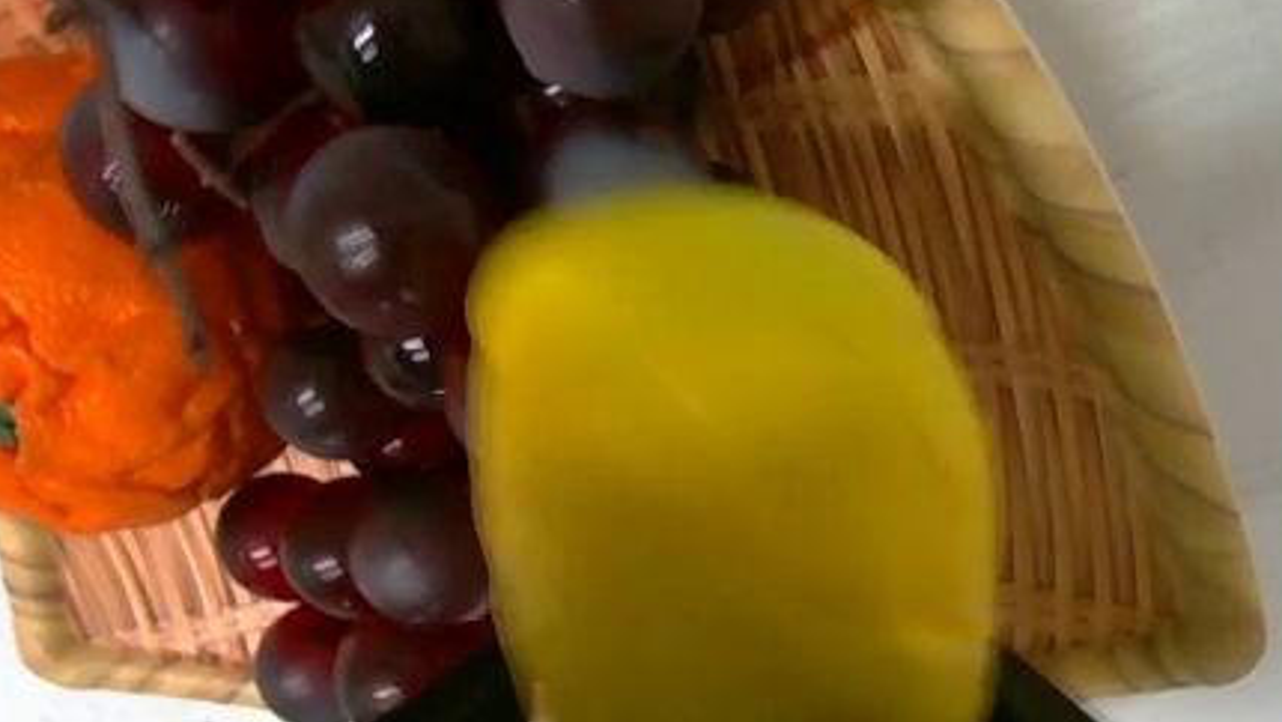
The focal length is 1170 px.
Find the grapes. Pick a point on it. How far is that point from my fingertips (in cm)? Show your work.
Where the fingertips would meet: pixel (753, 655), depth ≈ 14.9 cm
Grapes: pixel (371, 210), depth ≈ 11.7 cm
Forward = object depth - fingertip depth = 11.7 - 14.9 = -3.2 cm
Right of the fingertips ≈ -3.7 cm
Down from the fingertips ≈ -4.8 cm
Straight-line distance = √(forward² + right² + down²) = √((-3.2)² + (-3.7)² + (-4.8)²) = 6.9 cm
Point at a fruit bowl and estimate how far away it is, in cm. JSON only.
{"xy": [1071, 389], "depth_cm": 15.6}
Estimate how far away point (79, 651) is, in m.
0.228
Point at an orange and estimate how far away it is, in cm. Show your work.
Pixel: (28, 329)
Edges: (68, 55), (68, 532)
Apparent size = 532 - 55 = 477 px
Real size ≈ 6.2 cm
Depth = focal length · real size / apparent size = 1170 · 6.2 / 477 = 15.2 cm
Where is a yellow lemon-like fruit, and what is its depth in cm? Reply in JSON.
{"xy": [734, 568], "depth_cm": 11.3}
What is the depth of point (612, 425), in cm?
11.1
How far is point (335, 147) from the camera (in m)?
0.118
